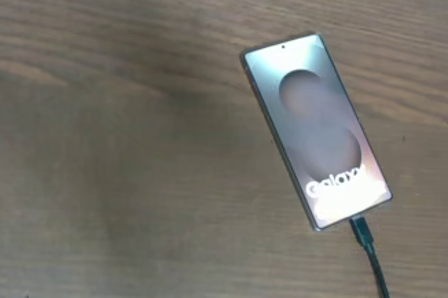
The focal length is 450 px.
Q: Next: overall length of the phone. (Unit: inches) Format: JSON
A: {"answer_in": 6.3}
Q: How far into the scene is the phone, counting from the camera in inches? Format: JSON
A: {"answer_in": 14.7}
